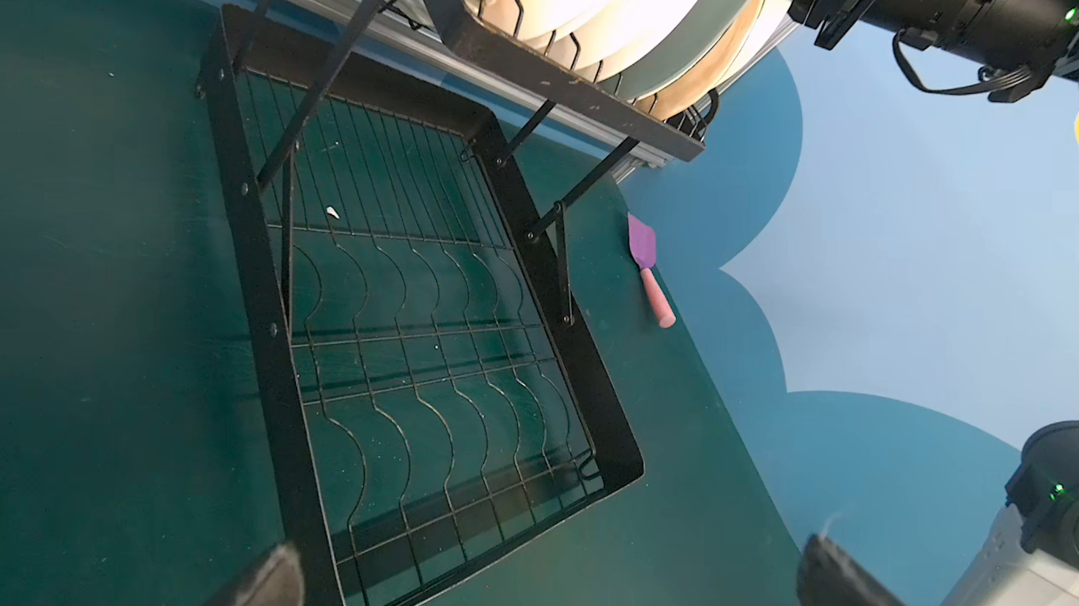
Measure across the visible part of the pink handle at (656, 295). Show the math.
Actual size ~ 8.9 cm
Opposite edges: (645, 268), (669, 327)
Apparent size = sqrt((669 - 645)**2 + (327 - 268)**2) = 64 px
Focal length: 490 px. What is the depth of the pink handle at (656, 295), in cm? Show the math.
Depth = focal length * actual size / apparent size = 490 * 8.9 / 64 = 68.1 cm
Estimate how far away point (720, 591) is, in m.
0.531
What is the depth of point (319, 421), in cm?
32.6
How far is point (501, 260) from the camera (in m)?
0.536
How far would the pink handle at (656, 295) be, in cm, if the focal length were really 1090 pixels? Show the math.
Depth = focal length * actual size / apparent size = 1090 * 8.9 / 64 = 151.6 cm
